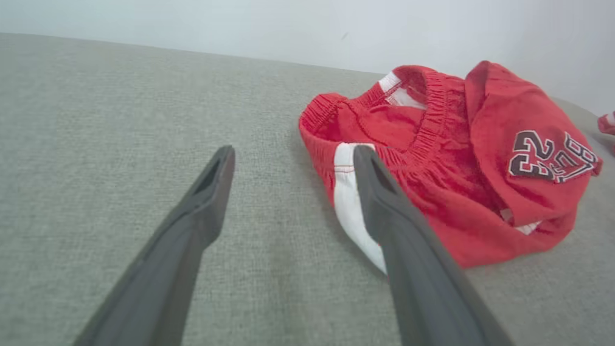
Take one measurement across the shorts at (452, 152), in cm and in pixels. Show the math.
Real size ≈ 18.5 cm
Edge pixels: (327, 93), (577, 211)
Apparent size = √((577 − 327)² + (211 − 93)²) = 276 px
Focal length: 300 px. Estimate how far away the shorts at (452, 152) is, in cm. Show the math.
Depth = focal length × real size ÷ apparent size = 300 × 18.5 ÷ 276 = 20.1 cm
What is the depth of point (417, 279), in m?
0.06
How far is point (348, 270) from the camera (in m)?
0.16
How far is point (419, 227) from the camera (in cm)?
7.3
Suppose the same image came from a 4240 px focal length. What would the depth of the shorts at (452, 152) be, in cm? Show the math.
Depth = focal length × real size ÷ apparent size = 4240 × 18.5 ÷ 276 = 284.2 cm
